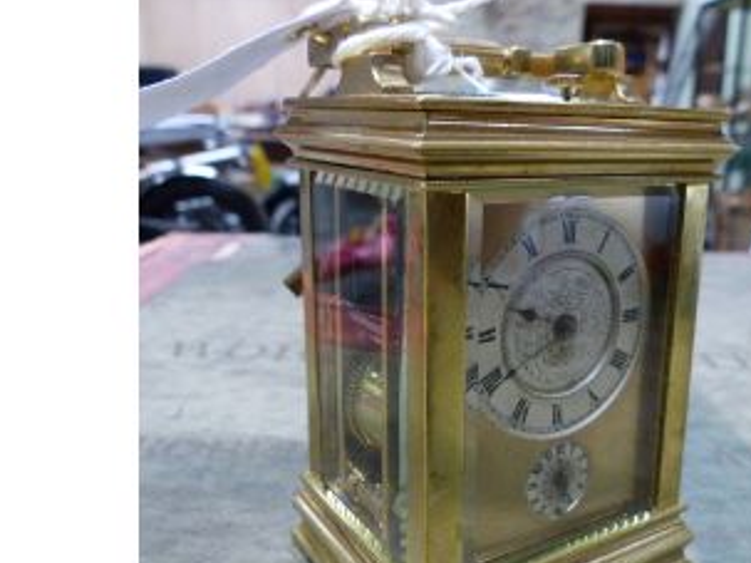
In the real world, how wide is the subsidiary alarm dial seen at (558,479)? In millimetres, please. 18 millimeters
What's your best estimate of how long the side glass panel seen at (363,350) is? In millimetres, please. 84 millimeters
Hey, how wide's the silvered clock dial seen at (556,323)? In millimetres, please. 51 millimeters
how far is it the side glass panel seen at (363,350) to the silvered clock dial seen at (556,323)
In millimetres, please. 44 millimeters
